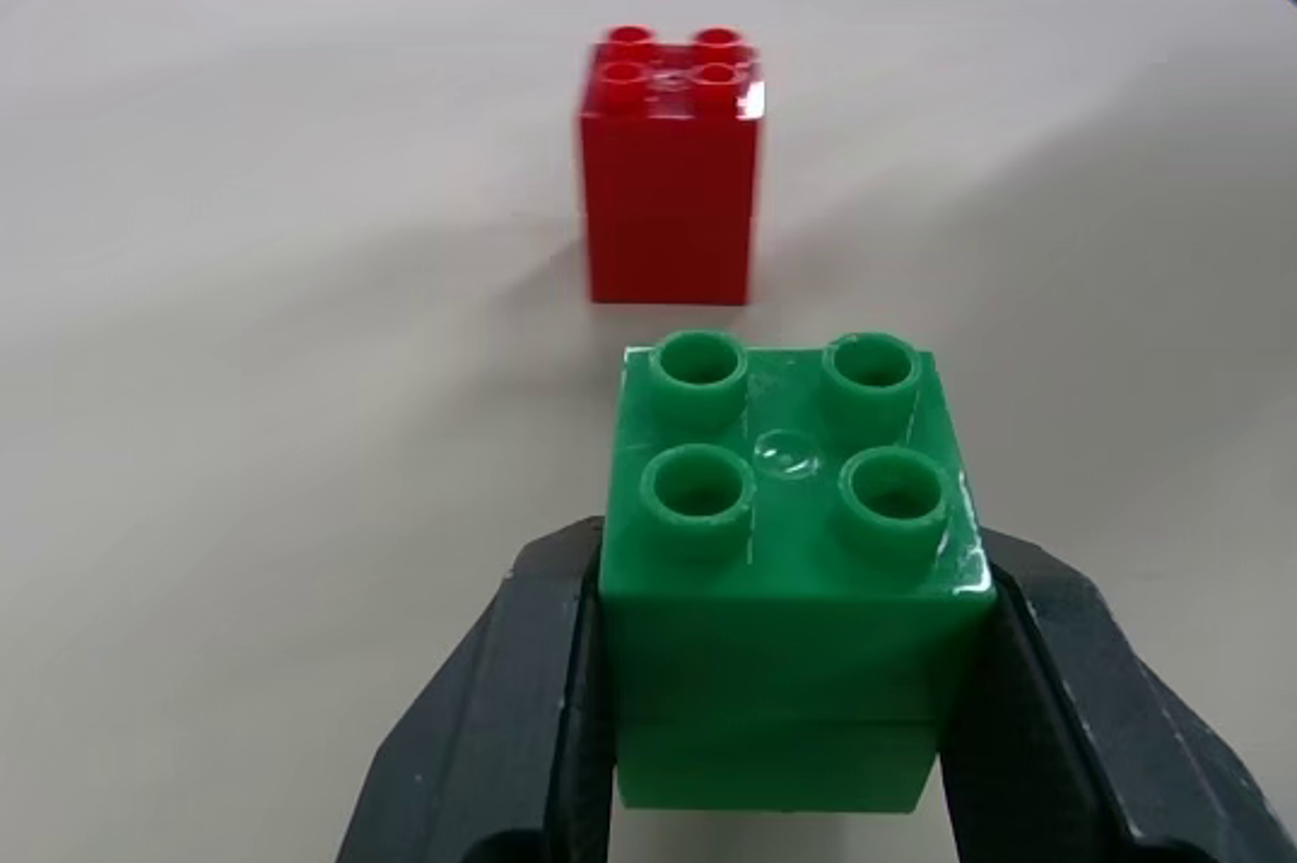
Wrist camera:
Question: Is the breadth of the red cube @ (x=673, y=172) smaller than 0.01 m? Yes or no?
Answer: no

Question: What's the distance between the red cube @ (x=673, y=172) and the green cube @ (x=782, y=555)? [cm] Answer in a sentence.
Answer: The red cube @ (x=673, y=172) and the green cube @ (x=782, y=555) are 11.4 cm apart.

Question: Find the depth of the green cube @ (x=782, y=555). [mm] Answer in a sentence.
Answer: The depth of the green cube @ (x=782, y=555) is 79 mm.

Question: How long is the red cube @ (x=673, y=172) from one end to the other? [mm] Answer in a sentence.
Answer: The longest measurement of the red cube @ (x=673, y=172) is around 49 mm.

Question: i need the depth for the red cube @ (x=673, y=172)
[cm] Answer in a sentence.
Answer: The red cube @ (x=673, y=172) sits 17.3 cm from the camera.

